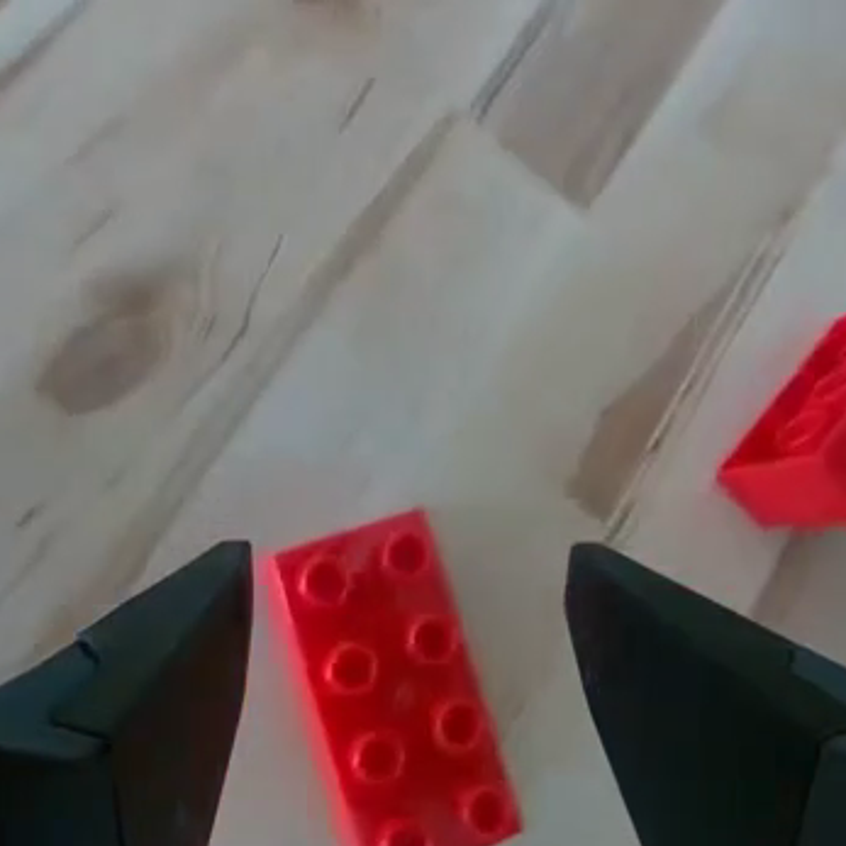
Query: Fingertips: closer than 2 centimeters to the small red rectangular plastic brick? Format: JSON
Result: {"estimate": false}
